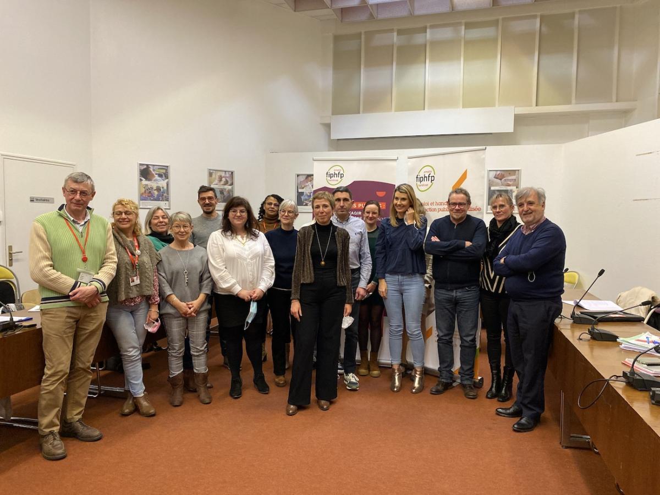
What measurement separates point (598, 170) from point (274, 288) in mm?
4655

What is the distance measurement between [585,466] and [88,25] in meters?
6.58

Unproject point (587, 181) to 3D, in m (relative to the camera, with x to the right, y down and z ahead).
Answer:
(3.47, -0.89, 6.22)

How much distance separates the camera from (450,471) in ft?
8.63

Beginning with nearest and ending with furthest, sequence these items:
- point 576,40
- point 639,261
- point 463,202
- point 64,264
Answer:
point 64,264 → point 463,202 → point 639,261 → point 576,40

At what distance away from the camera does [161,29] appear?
246 inches

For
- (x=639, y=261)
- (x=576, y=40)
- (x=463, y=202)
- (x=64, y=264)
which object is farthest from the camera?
(x=576, y=40)

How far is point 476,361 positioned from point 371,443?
4.66 ft

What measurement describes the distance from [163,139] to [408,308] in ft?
14.3

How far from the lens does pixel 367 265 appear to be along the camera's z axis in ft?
13.0

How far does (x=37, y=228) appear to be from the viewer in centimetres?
268

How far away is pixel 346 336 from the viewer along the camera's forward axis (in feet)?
13.3

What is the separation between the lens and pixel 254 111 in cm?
767

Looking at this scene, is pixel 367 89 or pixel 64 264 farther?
pixel 367 89

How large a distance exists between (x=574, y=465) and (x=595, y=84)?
7.41m

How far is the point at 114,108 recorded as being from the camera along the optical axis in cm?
586

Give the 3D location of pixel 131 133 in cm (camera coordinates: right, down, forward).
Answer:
(-260, -149, 605)

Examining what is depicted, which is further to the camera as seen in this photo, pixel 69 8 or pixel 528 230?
pixel 69 8

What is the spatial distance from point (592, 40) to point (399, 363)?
23.7 ft

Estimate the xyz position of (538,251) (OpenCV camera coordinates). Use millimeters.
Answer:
(1302, 26, 2881)

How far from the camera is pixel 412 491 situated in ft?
7.94

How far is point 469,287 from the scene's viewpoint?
3.69 meters

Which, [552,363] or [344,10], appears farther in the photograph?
[344,10]
